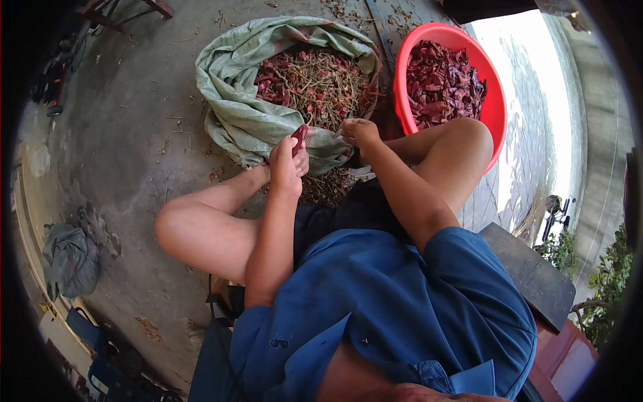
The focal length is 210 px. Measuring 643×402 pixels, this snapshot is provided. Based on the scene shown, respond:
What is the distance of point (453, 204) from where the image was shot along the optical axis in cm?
39.3

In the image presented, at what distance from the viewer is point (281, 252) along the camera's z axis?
1.220ft

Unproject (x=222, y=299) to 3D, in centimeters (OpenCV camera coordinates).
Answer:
(-34.7, 33.4, 56.0)

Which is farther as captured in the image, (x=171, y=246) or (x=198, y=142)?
(x=198, y=142)

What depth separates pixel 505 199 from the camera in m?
1.21

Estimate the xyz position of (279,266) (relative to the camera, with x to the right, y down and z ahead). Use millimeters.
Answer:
(-88, 126, 367)

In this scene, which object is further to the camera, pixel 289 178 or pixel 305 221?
pixel 305 221

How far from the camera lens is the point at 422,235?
33.2cm

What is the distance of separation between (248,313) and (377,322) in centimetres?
24.8

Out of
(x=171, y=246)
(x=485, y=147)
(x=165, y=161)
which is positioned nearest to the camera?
(x=171, y=246)

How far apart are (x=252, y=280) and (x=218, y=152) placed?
552mm

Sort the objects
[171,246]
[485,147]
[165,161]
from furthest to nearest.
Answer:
1. [165,161]
2. [485,147]
3. [171,246]

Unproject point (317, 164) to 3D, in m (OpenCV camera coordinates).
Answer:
(-0.028, -0.109, 0.640)

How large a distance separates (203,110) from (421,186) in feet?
2.56

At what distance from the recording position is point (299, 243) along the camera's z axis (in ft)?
1.41

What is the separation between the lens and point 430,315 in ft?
0.58

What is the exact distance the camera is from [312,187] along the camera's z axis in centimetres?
78.6

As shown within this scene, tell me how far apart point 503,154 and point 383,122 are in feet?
3.61

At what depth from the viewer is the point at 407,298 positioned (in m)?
0.21

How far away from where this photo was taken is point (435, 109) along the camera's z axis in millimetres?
635

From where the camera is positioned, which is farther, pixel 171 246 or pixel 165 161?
pixel 165 161

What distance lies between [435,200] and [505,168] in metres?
1.44

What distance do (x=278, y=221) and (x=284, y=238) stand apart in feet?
0.12
